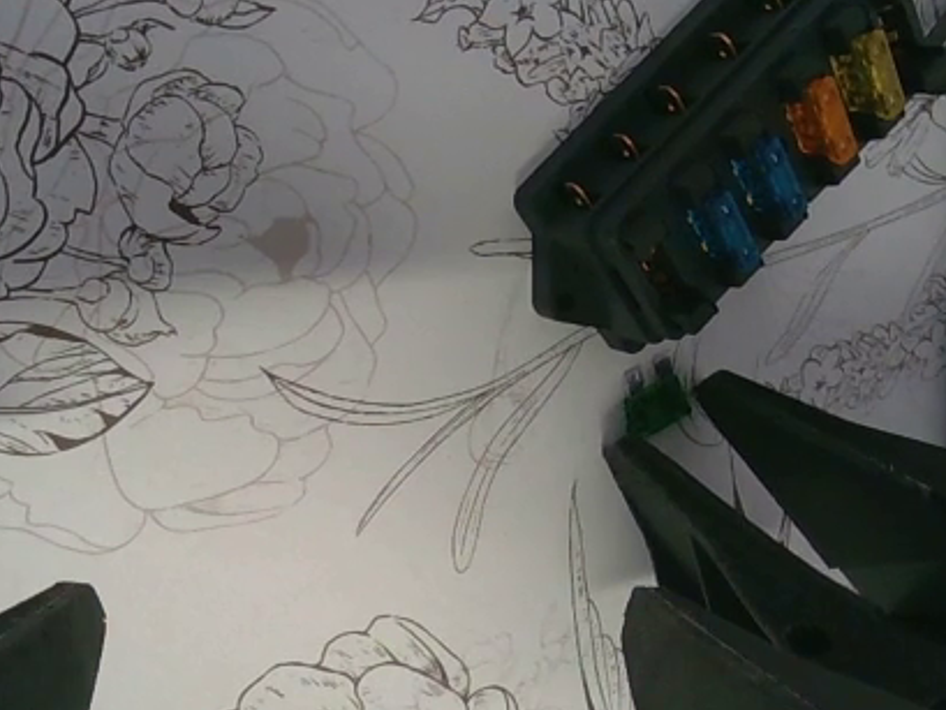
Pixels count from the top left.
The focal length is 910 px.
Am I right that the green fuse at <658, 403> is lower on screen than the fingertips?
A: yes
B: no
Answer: B: no
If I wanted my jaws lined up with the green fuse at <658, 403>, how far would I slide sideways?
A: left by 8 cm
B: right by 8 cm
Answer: B: right by 8 cm
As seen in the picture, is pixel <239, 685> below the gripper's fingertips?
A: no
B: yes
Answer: B: yes
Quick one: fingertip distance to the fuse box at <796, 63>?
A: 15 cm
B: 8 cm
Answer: A: 15 cm
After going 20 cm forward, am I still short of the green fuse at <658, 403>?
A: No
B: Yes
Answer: A: No
